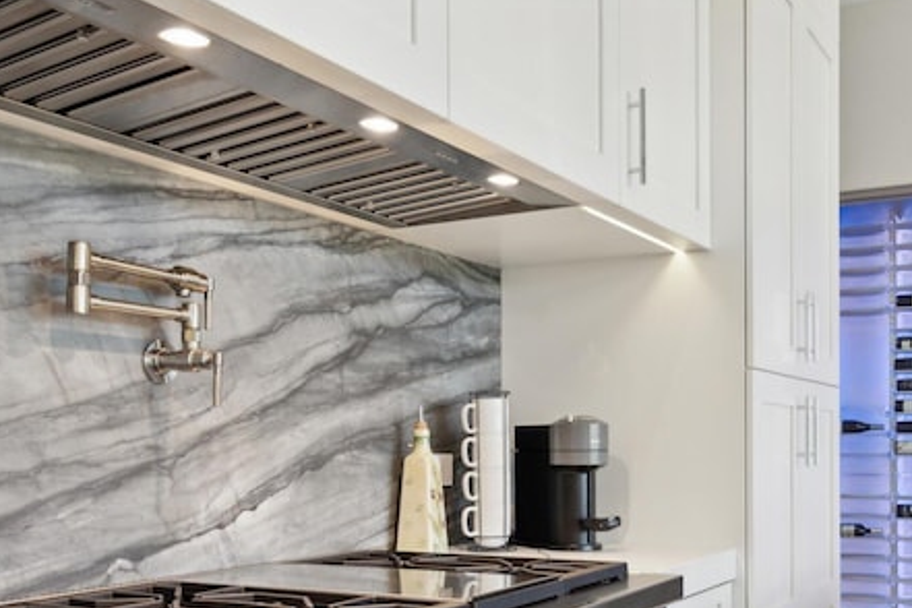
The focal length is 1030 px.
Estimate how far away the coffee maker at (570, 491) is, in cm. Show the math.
Endpoints: (566, 416), (566, 550)
Real span ≈ 29.2 cm
Span in the image = 550 − 416 = 134 px
Distance = focal length × real span ÷ span in the image = 1030 × 29.2 ÷ 134 = 224.4 cm
